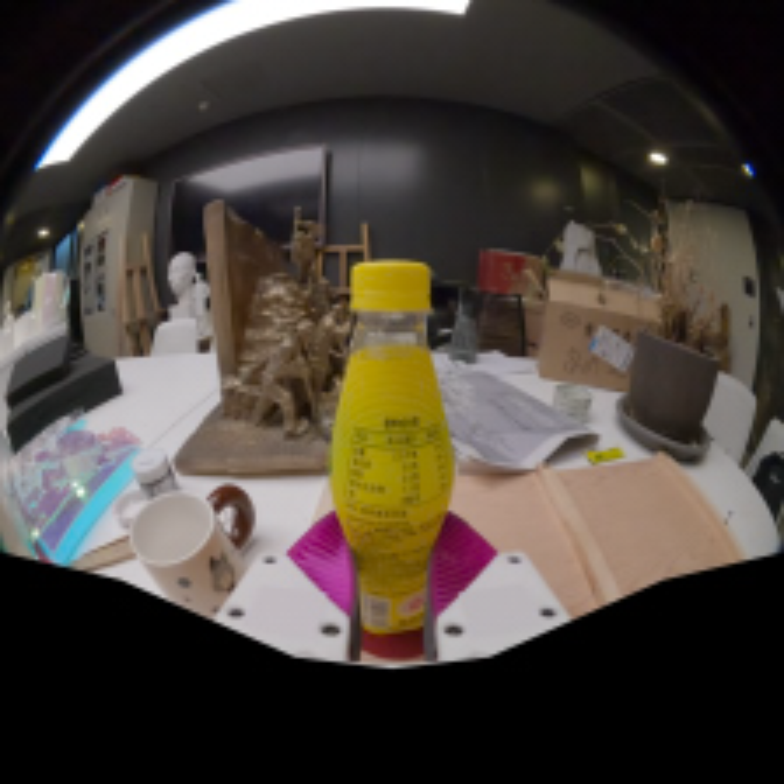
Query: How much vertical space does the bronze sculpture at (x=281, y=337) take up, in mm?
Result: 339
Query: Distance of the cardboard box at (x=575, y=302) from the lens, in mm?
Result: 663
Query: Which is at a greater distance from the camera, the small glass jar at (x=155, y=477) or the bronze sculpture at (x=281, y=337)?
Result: bronze sculpture
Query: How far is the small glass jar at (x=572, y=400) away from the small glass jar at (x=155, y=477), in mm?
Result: 682
